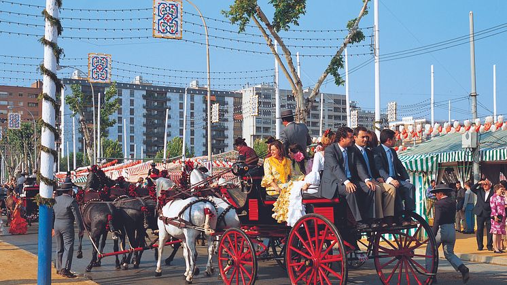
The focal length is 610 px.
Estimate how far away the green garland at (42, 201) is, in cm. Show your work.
Edges: (32, 200), (55, 200)
Actual size ≈ 35.3 cm
Size in the image = 55 − 32 = 23 px
Depth = focal length × actual size ÷ size in the image = 610 × 35.3 ÷ 23 = 936.2 cm
